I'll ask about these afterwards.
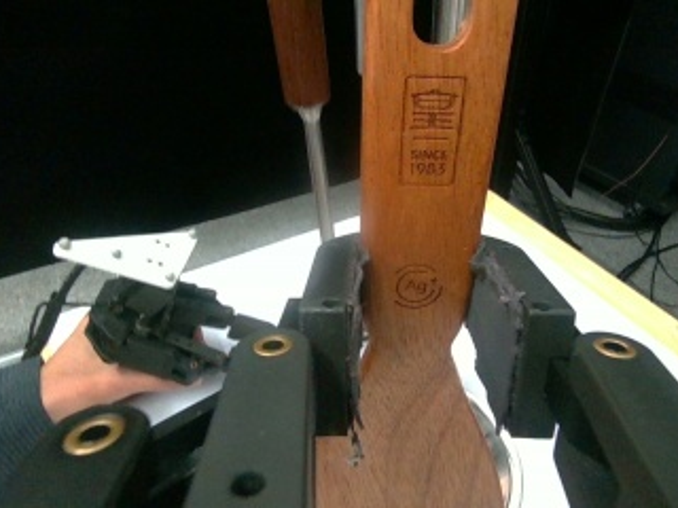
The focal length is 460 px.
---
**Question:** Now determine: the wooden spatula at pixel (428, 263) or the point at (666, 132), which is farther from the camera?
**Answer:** the point at (666, 132)

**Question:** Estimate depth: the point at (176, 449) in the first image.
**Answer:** 66 mm

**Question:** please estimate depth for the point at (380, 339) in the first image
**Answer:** 103 mm

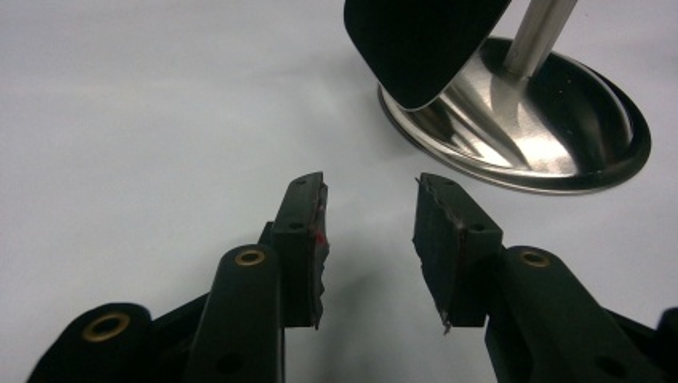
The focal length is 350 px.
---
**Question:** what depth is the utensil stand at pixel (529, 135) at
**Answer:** 176 mm

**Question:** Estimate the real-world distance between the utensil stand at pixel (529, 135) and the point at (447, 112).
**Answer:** 43 mm

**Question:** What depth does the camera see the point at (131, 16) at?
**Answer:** 252 mm

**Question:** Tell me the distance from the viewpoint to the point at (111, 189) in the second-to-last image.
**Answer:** 1244 mm

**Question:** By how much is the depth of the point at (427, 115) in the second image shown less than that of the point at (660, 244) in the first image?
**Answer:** 1281 mm

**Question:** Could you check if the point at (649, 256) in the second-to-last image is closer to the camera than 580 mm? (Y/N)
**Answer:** N

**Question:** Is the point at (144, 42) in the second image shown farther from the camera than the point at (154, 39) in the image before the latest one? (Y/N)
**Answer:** N

